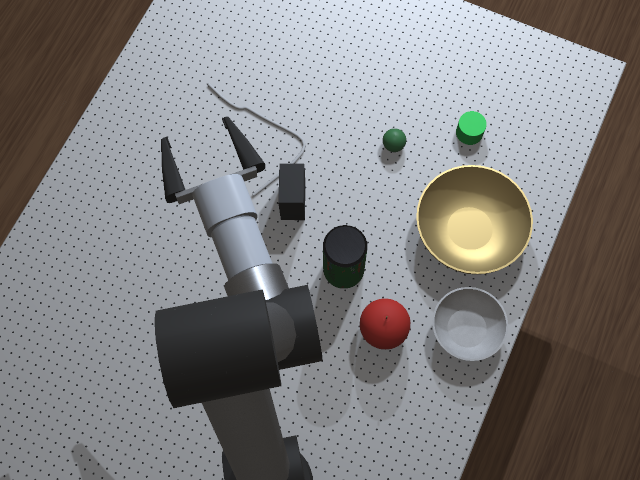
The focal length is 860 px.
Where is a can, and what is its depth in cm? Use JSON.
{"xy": [344, 256], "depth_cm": 126.1}
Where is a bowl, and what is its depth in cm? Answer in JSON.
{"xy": [470, 323], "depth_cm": 134.8}
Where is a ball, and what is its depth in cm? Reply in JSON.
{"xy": [394, 140], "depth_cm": 141.5}
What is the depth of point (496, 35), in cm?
152.2
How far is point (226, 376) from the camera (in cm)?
74.5
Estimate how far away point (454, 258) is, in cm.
137.5
